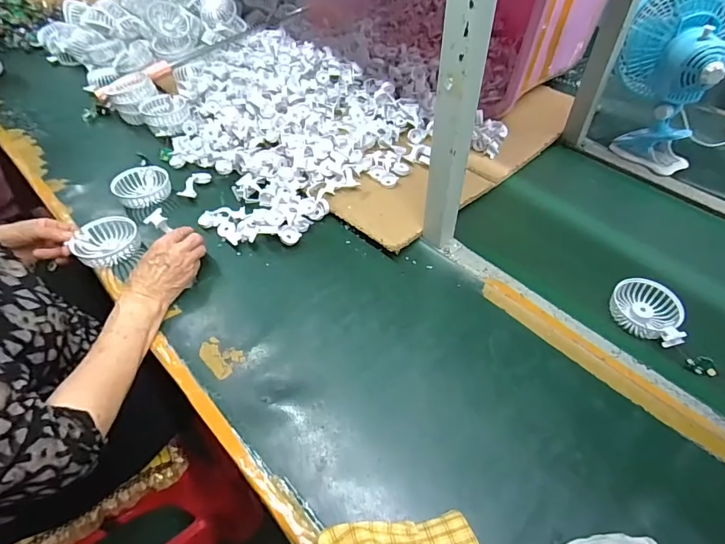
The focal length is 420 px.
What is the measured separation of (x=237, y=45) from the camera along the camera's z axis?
101.4cm

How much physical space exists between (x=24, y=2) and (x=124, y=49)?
475mm

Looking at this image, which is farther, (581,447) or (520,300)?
(520,300)

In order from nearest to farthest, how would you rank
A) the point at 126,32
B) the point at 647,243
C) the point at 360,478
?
the point at 360,478, the point at 647,243, the point at 126,32

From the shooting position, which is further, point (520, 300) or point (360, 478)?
point (520, 300)

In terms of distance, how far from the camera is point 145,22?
1.05 metres

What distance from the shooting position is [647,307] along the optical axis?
1.849 feet

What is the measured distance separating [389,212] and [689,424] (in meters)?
0.49

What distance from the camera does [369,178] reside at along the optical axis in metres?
0.75

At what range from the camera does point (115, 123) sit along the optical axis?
0.95m

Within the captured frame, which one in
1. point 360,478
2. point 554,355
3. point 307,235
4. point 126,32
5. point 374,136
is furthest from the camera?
point 126,32

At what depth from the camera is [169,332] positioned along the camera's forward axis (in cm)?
59.8

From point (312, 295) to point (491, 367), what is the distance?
10.66 inches

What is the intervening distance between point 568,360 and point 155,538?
3.467 feet

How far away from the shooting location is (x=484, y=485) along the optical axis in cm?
45.8

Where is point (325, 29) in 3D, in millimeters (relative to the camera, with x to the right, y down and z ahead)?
(-86, -594, 1045)

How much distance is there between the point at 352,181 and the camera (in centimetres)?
74.1

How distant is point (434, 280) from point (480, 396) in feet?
0.60

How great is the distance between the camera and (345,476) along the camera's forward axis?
469 millimetres

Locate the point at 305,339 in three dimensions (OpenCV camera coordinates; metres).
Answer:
(-0.075, 0.092, 0.584)

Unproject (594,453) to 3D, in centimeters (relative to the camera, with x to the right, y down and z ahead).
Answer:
(26.4, 20.6, 46.4)

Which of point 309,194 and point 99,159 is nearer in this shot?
point 309,194

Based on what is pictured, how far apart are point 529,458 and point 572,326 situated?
0.633 ft
